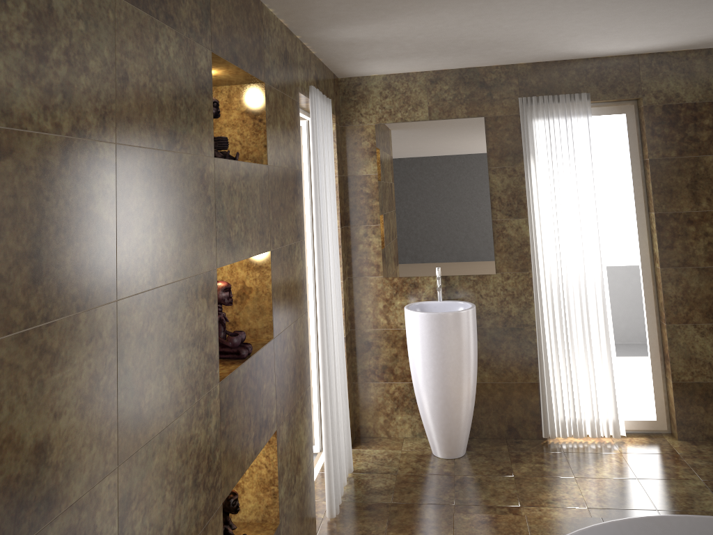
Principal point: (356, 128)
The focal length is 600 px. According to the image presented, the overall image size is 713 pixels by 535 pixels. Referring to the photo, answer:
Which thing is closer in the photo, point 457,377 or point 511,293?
point 457,377

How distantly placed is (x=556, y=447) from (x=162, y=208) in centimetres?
334

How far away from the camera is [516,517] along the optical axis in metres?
2.79

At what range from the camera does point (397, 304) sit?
13.7ft

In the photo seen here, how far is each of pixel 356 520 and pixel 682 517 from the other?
59.7 inches

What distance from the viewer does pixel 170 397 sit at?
62.2 inches

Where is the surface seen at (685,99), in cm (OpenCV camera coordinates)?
(219, -19, 401)

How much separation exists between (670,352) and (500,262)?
1191mm

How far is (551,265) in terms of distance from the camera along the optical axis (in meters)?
4.02

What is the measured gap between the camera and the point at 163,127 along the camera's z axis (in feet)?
5.39

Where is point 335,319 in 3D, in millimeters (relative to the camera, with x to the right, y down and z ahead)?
(-123, 1102, 3486)

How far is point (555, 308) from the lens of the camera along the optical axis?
399 cm

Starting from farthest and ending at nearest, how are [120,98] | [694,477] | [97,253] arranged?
[694,477]
[120,98]
[97,253]

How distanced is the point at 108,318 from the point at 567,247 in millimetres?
3345

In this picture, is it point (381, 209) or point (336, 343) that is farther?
point (381, 209)

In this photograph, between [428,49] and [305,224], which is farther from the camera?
[305,224]

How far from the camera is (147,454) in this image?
1.45 metres

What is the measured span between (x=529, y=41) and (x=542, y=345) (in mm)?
1983

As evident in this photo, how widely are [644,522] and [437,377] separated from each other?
1332mm

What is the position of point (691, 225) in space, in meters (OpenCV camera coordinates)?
(2.18, 0.63, 3.92)

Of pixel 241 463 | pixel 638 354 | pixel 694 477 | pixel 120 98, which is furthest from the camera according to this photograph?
pixel 638 354

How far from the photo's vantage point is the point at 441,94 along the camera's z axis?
4.27 m

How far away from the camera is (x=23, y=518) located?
104cm
